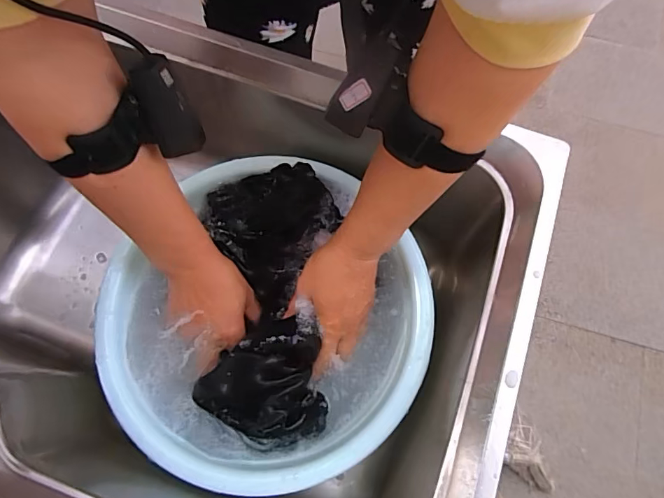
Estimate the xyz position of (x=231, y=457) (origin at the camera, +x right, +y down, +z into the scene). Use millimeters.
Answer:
(-94, 195, 427)

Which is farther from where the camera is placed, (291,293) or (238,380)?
(291,293)

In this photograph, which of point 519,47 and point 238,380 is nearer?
point 519,47

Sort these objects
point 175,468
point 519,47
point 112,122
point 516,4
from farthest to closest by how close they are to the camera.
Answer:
1. point 175,468
2. point 112,122
3. point 519,47
4. point 516,4

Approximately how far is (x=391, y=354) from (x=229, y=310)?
17.2 cm

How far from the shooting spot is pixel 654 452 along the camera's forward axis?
3.332 feet

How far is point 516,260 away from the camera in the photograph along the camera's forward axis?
0.380 meters

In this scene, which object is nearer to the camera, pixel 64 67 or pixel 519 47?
pixel 519 47

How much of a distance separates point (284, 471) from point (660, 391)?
105.0 centimetres

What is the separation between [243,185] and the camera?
1.602 ft

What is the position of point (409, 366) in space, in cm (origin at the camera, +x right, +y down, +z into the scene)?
(7.4, 11.2, 43.3)

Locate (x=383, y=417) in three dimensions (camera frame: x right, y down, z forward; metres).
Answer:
(0.047, 0.154, 0.417)

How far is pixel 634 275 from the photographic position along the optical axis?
113.2 cm

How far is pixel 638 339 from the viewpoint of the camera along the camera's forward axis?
108.3 centimetres

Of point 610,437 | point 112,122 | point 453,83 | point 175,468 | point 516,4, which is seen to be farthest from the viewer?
point 610,437

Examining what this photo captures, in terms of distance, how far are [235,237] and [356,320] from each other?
16.1 centimetres

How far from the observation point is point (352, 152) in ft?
1.624

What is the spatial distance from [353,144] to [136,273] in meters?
0.271

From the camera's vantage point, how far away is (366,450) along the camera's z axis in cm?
40.8

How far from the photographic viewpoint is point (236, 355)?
0.427 m

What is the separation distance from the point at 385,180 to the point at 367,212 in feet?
0.106

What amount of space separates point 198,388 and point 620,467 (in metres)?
1.011

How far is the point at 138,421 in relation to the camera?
16.83 inches
